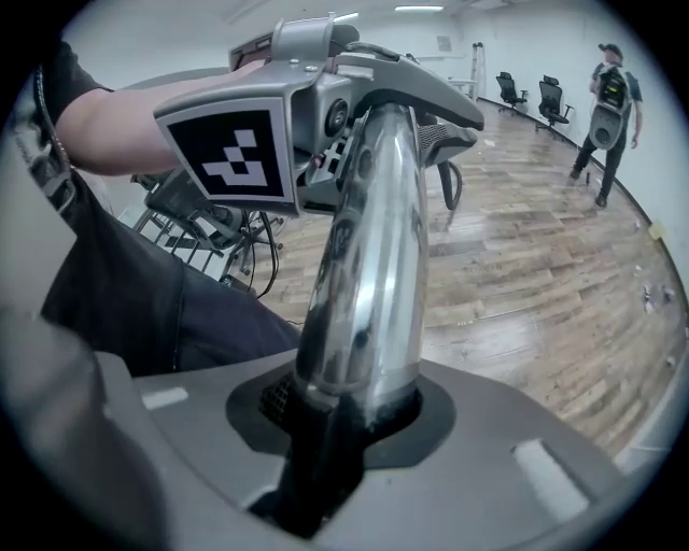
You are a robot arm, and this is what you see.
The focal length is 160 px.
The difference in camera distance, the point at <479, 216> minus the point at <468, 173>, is -240mm.
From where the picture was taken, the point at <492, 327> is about 608mm away.
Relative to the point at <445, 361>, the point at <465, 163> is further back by 634mm.
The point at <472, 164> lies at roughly 1224mm from the camera.
